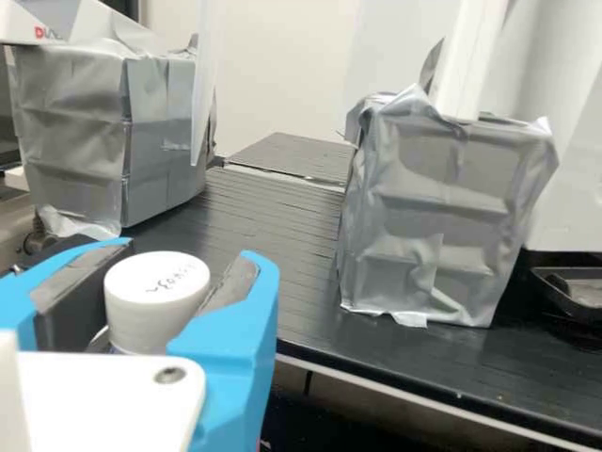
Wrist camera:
Could you check if the spot at pixel x=562, y=427 is closer to the camera than 24 centimetres?
yep
what depth is the spot at pixel x=372, y=331 at
No need to be exact. Say it as you would aloud.
twenty-two centimetres
How far into the scene is the spot at pixel x=16, y=125, counting from the camera? No need to be exact. Say it as you would aloud.
twenty-eight centimetres
Pick the farther one: the spot at pixel x=285, y=359 or the spot at pixel x=80, y=220.
the spot at pixel x=80, y=220
I want to know how far the spot at pixel x=285, y=359 is from the spot at pixel x=562, y=427. No need to be exact. Say it as you would aloud.
twelve centimetres
How far away from the viewer does the spot at pixel x=240, y=136 sit? No need to be exact. Say it as you would aloud.
one hundred nine centimetres
